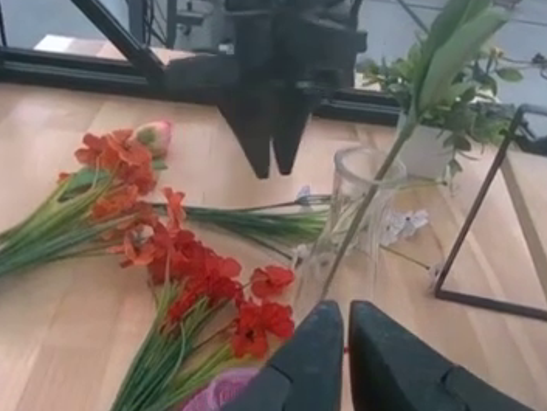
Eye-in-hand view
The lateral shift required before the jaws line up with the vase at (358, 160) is 3.2 centimeters right.
